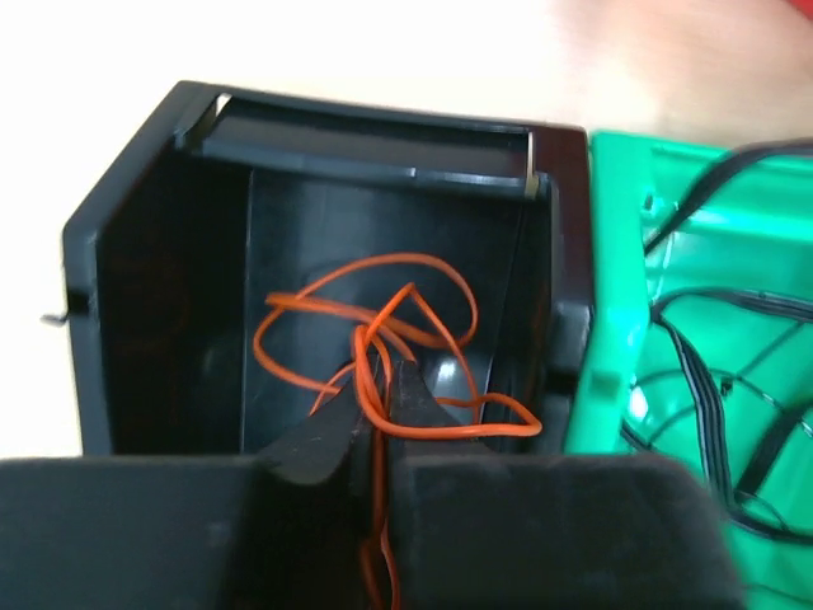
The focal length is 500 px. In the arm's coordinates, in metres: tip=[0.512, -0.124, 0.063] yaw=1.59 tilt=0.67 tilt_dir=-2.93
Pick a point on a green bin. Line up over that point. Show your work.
Green bin: pixel (766, 367)
Going straight down, the gripper lands at: (405, 339)
Gap right in the image ≈ 0.128 m
Gap up in the image ≈ -0.011 m
Image right, in the arm's axes = (cos(yaw), sin(yaw)) = (cos(1.59), sin(1.59)) = (-0.019, 1.000)
Image up, in the arm's axes = (-sin(yaw), cos(yaw)) = (-1.000, -0.019)
Move = gap right × image right + gap up × image up = 0.128 × (-0.019, 1.000) + (-0.011) × (-1.000, -0.019) = (0.009, 0.128) m
Goal = tip + move = (0.512, -0.124) + (0.009, 0.128) = (0.521, 0.004) m
Distance to move = √(0.009² + 0.128²) = 0.128 m
Lined up already (within 0.02 m)? 0.128 ≥ 0.02, so no
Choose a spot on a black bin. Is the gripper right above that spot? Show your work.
Black bin: pixel (241, 193)
Going straight down, the gripper lands at: (405, 339)
Gap right in the image ≈ -0.053 m
Gap up in the image ≈ 0.051 m
Image right, in the arm's axes = (cos(yaw), sin(yaw)) = (cos(1.59), sin(1.59)) = (-0.019, 1.000)
Image up, in the arm's axes = (-sin(yaw), cos(yaw)) = (-1.000, -0.019)
Move = gap right × image right + gap up × image up = -0.053 × (-0.019, 1.000) + 0.051 × (-1.000, -0.019) = (-0.050, -0.054) m
Goal = tip + move = (0.512, -0.124) + (-0.050, -0.054) = (0.462, -0.178) m
Distance to move = √((-0.050)² + (-0.054)²) = 0.074 m
Lined up (within 0.02 m)? 0.074 ≥ 0.02, so no
